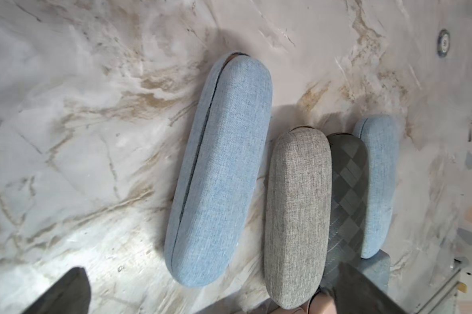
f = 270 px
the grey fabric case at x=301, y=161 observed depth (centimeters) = 22
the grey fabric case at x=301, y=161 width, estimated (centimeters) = 6
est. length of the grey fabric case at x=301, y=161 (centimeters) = 15
